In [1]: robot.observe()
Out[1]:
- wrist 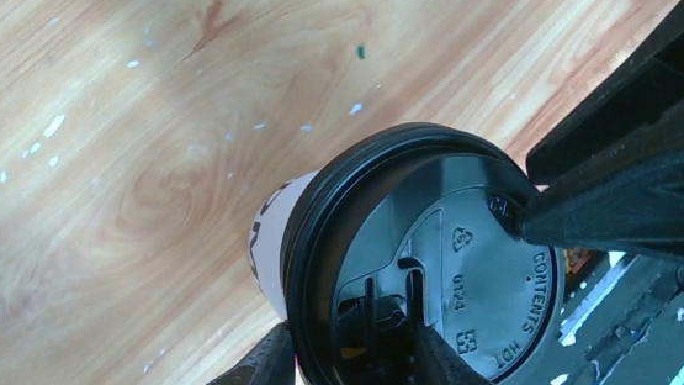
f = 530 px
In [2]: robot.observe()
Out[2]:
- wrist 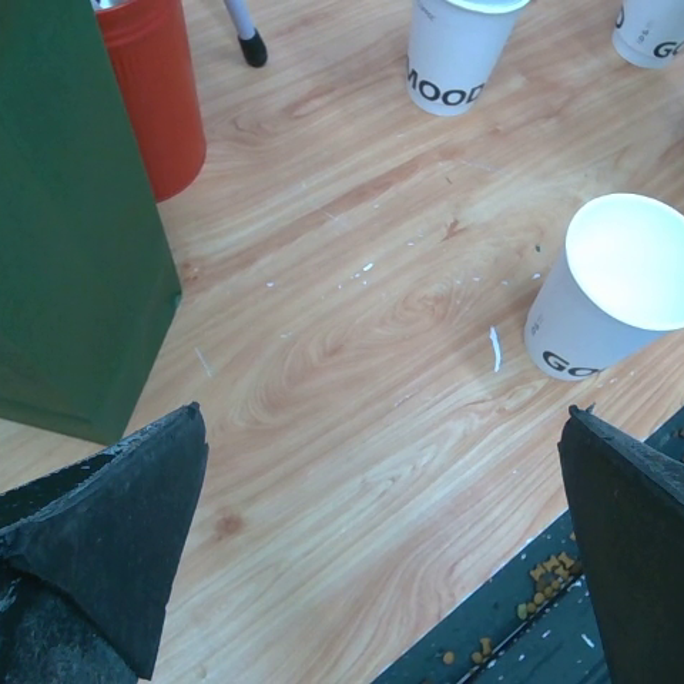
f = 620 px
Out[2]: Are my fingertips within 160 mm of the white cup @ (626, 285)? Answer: no
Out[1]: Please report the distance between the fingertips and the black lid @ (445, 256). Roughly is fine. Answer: 34 mm
